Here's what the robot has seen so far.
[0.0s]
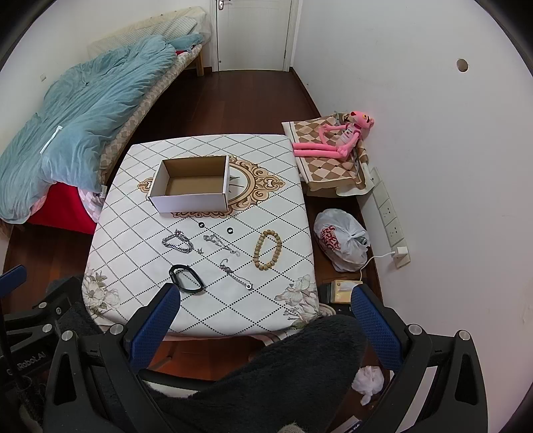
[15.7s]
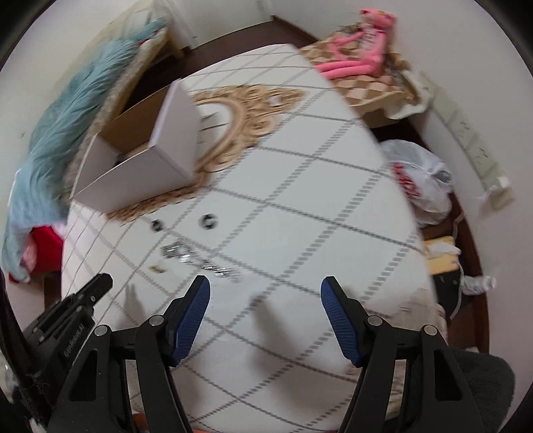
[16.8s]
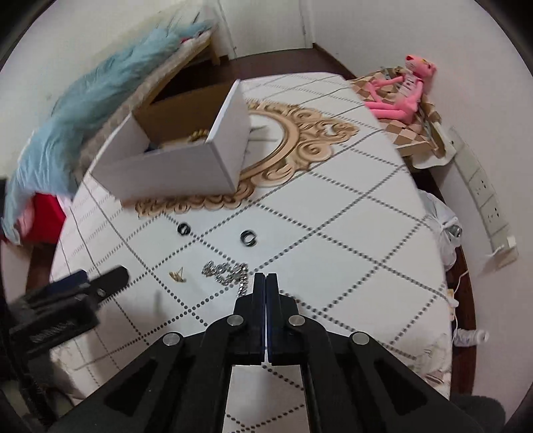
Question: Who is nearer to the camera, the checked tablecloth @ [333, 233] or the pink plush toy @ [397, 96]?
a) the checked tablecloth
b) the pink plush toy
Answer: a

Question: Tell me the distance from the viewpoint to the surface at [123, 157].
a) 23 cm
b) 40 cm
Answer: a

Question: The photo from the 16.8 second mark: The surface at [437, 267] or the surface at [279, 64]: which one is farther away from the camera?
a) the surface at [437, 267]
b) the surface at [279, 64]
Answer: b

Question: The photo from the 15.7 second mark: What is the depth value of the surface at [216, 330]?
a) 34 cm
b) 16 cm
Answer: b

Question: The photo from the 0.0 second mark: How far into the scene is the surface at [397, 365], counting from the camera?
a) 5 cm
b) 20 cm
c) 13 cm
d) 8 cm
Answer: a

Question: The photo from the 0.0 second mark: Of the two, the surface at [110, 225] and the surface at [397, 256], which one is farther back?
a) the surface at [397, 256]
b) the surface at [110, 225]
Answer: a

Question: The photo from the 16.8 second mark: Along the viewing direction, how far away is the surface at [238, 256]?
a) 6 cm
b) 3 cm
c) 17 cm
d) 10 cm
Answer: c

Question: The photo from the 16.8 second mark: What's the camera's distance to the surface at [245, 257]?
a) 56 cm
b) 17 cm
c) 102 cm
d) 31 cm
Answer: b

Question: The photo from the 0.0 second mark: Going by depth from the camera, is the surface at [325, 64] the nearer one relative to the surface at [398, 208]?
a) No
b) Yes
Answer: a

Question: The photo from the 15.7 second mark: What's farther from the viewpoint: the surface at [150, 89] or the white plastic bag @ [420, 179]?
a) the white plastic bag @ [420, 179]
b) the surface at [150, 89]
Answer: b

